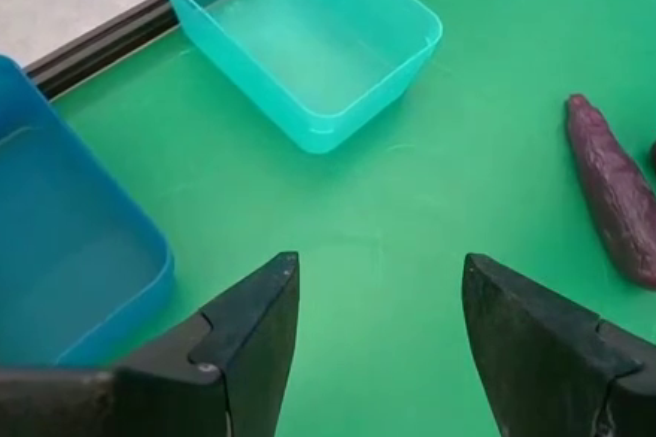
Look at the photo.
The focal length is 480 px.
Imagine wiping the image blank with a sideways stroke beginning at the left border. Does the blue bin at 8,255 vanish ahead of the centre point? yes
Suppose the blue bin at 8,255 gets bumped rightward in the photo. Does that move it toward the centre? yes
